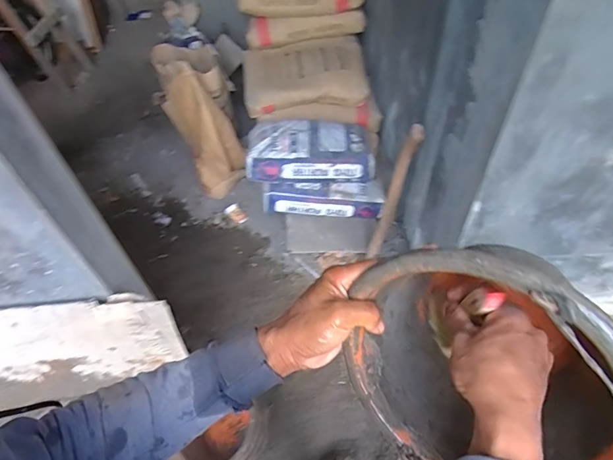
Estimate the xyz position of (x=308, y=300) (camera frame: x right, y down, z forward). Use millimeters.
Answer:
(2, 68, 397)

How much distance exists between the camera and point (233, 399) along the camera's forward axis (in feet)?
1.289

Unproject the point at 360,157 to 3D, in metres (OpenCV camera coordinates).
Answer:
(0.222, -0.294, 1.677)

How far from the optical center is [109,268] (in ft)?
3.497

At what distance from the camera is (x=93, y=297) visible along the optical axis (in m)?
1.064

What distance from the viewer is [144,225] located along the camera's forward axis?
2.045m

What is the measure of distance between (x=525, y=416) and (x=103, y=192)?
2367mm

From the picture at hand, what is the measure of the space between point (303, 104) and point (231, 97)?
19.09 inches

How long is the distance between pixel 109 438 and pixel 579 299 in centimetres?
40.0

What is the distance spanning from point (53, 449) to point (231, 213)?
169.5 cm

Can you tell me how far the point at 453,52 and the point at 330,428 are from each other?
1.179m

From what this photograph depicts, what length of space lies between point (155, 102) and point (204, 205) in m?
0.985

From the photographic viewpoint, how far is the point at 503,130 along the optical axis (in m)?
0.775

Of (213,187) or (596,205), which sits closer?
(596,205)

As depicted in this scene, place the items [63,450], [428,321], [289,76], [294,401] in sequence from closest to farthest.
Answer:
[63,450], [428,321], [294,401], [289,76]

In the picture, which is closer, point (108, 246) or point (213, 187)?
point (108, 246)

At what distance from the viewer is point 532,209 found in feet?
3.157

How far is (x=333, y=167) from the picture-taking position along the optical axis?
169.7cm

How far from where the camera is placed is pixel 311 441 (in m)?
1.354

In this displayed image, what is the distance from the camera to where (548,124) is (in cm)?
78.3

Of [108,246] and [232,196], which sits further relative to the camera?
[232,196]

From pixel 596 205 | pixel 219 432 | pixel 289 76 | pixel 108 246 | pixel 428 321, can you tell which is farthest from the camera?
pixel 289 76

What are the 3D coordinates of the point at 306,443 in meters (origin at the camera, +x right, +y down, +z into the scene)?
(0.001, 0.703, 1.353)
